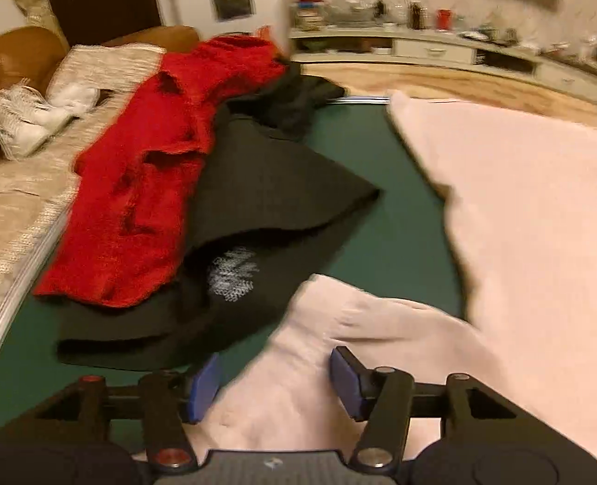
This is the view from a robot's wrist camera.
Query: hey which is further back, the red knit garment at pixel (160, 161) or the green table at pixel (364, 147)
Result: It would be the green table.
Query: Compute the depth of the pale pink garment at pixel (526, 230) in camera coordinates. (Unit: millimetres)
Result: Depth: 217 millimetres.
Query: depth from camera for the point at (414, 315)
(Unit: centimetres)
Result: Maybe 15.7 centimetres.
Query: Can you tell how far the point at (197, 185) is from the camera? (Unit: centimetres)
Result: It's roughly 19.4 centimetres from the lens.
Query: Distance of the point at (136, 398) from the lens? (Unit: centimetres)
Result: Roughly 7.8 centimetres from the viewpoint.
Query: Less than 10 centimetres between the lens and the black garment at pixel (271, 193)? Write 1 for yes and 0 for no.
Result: 0
